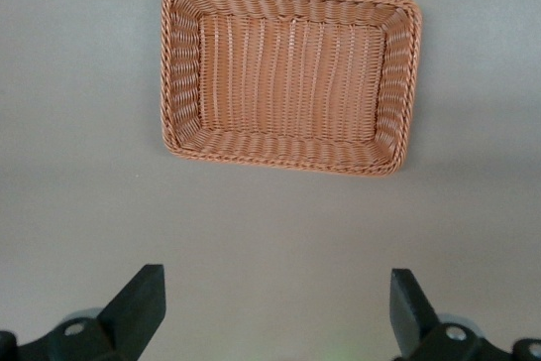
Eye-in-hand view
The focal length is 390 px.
The gap from the gripper tips to the brown basket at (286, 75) is around 0.445 metres.
